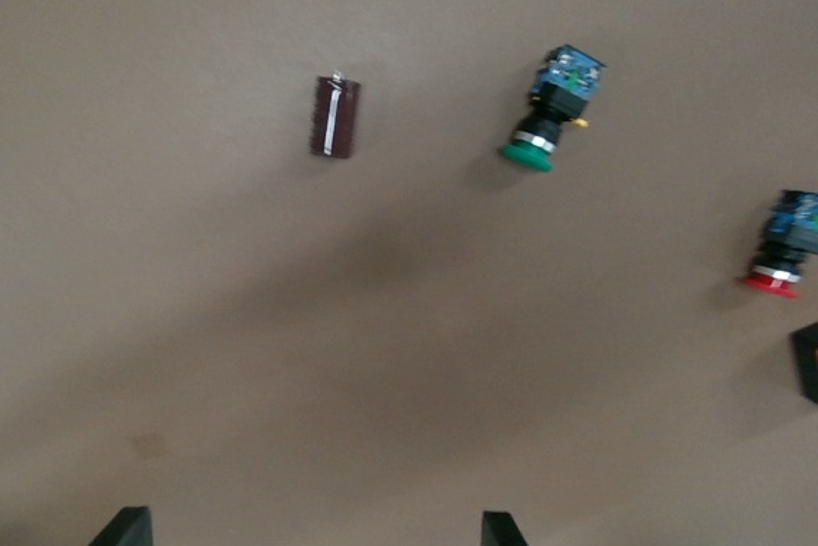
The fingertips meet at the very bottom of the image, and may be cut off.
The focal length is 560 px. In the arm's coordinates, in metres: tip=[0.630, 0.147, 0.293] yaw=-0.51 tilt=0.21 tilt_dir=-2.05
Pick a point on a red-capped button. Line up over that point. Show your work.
Red-capped button: at (778, 244)
Where the gripper would land: (337, 275)
Offset right in the picture ≈ 0.341 m
Offset up in the picture ≈ 0.023 m
Picture right, in the arm's axes = (cos(yaw), sin(yaw)) = (cos(-0.51), sin(-0.51)) = (0.873, -0.488)
Picture up, in the arm's axes = (-sin(yaw), cos(yaw)) = (0.488, 0.873)
Move = offset right × picture right + offset up × picture up = 0.341 × (0.873, -0.488) + 0.023 × (0.488, 0.873) = (0.309, -0.146) m
New position = tip + move = (0.630, 0.147) + (0.309, -0.146) = (0.939, 0.001) m
Distance to move = √(0.309² + (-0.146)²) = 0.342 m
Lined up before the move (within 0.02 m)? 0.342 ≥ 0.02, so no
